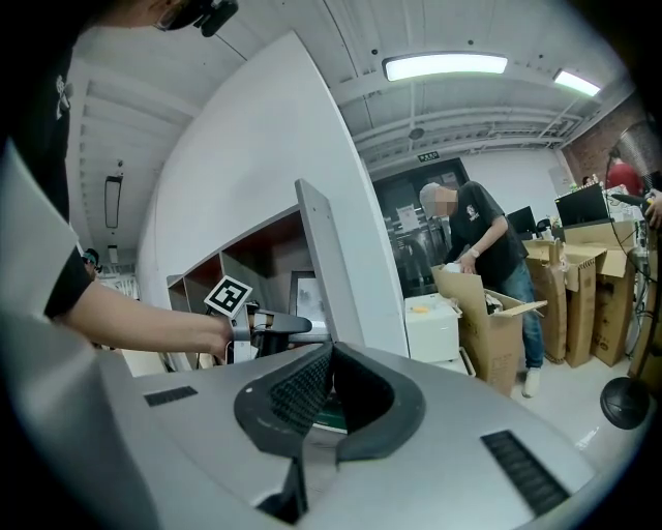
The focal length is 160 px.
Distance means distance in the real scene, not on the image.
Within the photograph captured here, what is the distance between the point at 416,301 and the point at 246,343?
3.336 feet

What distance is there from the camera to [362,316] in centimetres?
35.5

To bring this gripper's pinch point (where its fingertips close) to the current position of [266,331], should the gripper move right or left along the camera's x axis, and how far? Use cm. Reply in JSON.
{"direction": "left", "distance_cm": 11.0}

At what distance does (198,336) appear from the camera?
194 millimetres

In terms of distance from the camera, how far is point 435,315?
0.667 m

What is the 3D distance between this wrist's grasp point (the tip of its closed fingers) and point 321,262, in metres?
0.150

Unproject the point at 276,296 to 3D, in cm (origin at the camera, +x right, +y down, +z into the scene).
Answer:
(-16.4, 9.3, 43.6)

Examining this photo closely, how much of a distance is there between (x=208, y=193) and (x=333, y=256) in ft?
2.393

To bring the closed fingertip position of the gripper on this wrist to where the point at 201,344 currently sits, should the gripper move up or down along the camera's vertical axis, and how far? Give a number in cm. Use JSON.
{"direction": "down", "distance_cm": 7.7}

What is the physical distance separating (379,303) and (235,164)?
0.723 m

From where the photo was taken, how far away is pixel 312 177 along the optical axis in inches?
15.16

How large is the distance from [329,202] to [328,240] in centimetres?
12.9

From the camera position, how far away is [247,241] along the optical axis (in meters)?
0.337

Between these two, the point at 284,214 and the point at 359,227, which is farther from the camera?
the point at 359,227

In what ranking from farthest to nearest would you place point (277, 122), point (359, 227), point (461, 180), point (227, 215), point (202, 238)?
1. point (461, 180)
2. point (202, 238)
3. point (227, 215)
4. point (277, 122)
5. point (359, 227)

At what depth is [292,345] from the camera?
11.30 inches

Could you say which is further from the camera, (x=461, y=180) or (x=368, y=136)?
(x=461, y=180)

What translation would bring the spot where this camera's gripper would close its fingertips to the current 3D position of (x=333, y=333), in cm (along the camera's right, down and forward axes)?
(0.8, 5.8, 13.1)

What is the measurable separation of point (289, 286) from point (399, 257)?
2.914 metres

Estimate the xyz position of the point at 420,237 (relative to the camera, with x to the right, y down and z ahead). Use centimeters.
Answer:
(169.5, -52.3, 276.8)

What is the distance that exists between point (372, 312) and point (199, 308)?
61.5 cm

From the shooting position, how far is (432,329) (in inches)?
25.64

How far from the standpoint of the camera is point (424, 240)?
2.741 m

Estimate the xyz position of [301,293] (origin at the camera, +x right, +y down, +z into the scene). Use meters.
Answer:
(-0.068, 0.063, 0.333)

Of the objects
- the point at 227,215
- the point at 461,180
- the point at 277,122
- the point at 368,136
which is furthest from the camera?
the point at 461,180

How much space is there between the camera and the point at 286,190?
41.7 centimetres

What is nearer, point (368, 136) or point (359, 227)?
point (359, 227)
